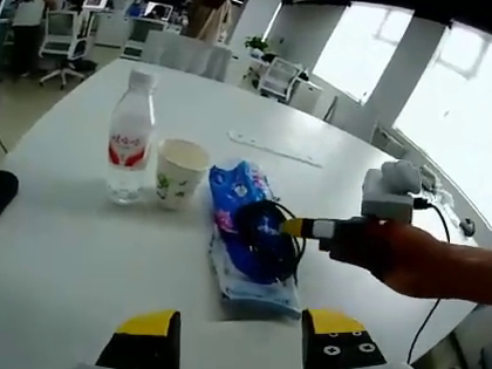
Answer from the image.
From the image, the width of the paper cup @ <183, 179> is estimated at 0.060 m.
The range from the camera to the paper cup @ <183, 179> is 0.299 m.
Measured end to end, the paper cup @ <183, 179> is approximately 0.094 m.
